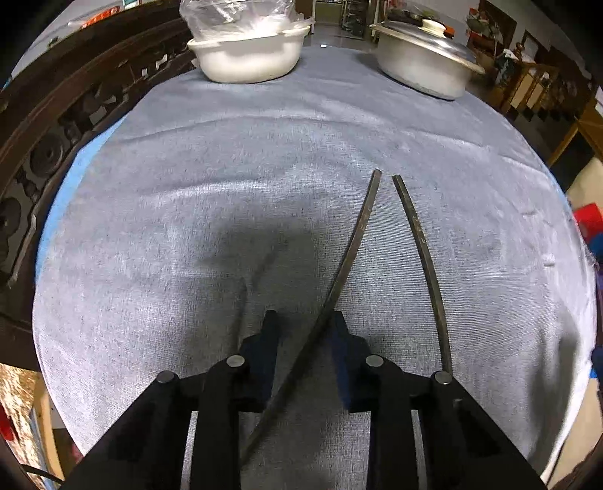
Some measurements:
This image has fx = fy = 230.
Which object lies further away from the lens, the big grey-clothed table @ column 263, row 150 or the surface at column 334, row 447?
The big grey-clothed table @ column 263, row 150.
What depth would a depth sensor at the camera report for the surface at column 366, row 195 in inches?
6.5 inches.
